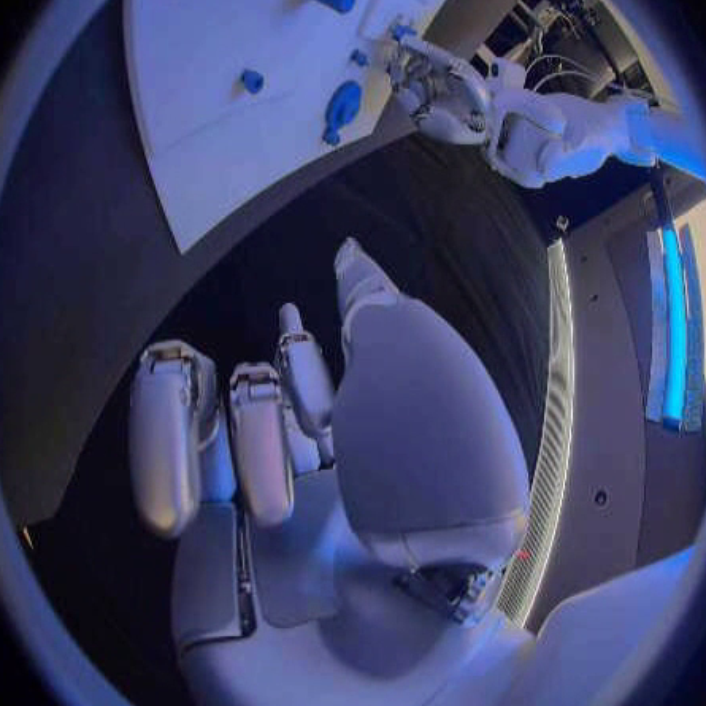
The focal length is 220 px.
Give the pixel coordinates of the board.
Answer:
(199,57)

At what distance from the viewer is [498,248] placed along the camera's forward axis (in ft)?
3.865

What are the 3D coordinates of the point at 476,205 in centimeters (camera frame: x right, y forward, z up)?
(83.8, 116.5, 79.0)

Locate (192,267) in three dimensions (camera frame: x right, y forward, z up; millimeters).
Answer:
(-204, 218, 85)

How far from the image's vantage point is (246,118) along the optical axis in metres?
0.132

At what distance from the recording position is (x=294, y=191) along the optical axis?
0.309 m

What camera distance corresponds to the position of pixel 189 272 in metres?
0.217

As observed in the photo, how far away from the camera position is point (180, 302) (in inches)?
9.02

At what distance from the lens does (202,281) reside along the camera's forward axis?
0.821 feet

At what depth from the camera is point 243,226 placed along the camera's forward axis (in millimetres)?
261

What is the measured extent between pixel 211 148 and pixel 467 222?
1.325 meters

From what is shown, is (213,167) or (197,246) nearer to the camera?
(213,167)

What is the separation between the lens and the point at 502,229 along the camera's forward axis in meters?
1.253

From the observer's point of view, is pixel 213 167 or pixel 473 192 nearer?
pixel 213 167

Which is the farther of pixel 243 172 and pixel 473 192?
pixel 473 192

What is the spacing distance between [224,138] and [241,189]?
7.0 cm

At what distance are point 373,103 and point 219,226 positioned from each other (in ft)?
0.965

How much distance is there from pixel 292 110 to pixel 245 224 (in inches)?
5.76
